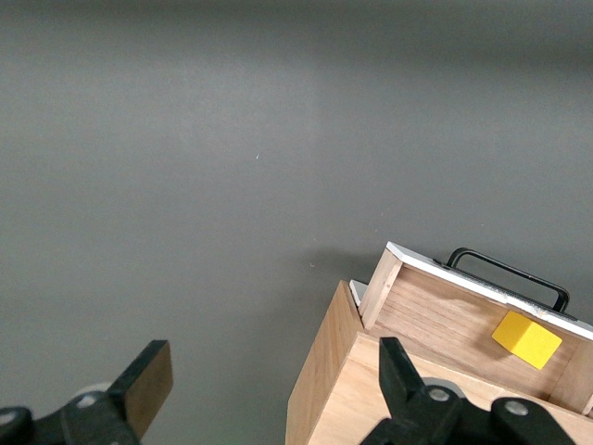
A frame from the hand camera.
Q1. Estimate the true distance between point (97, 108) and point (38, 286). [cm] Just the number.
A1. 33.8

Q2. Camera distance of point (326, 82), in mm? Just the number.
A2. 576

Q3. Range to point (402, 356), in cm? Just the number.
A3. 13.1

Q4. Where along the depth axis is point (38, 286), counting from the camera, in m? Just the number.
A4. 0.644

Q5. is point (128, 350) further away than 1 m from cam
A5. no

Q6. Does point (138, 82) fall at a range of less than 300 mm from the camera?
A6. no

